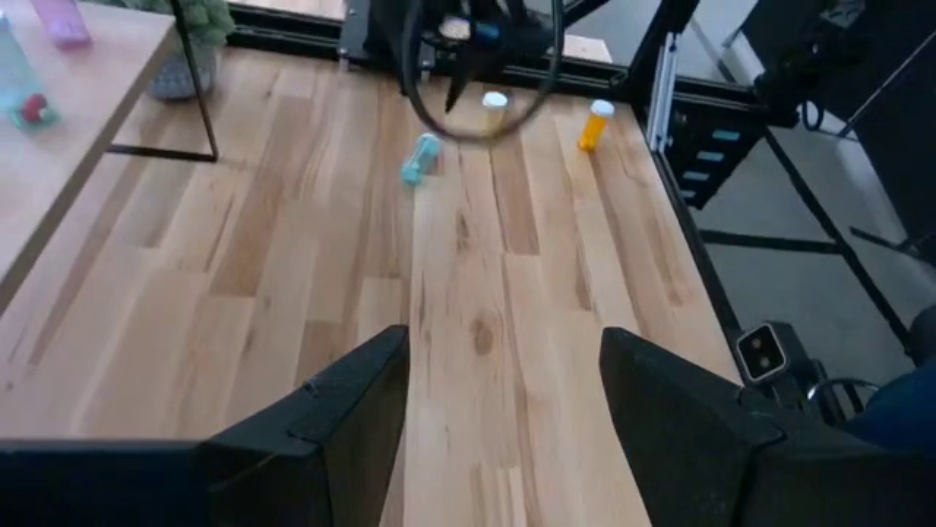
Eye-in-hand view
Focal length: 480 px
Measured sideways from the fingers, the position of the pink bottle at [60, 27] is 29.6 centimeters to the left.
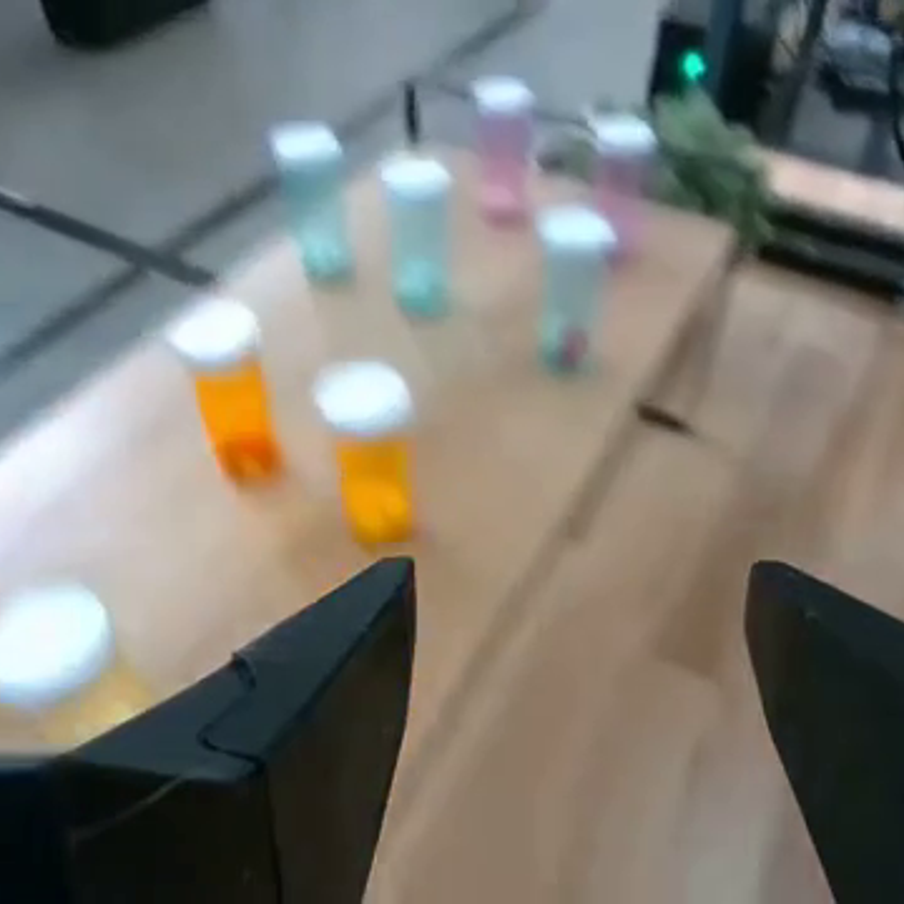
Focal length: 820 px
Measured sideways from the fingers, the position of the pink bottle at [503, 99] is 2.0 centimeters to the left.
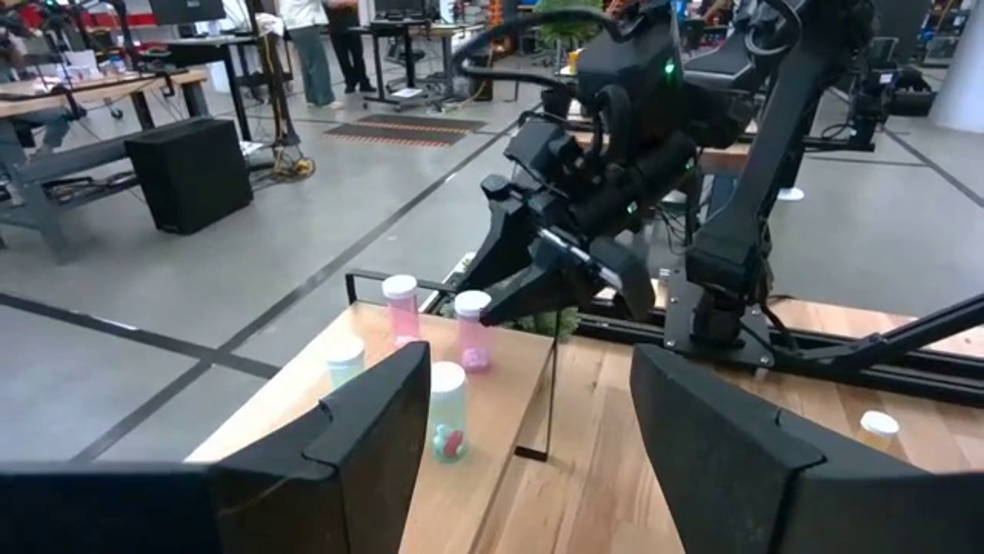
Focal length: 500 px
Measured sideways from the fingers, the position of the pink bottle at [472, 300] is 2.8 centimeters to the left.
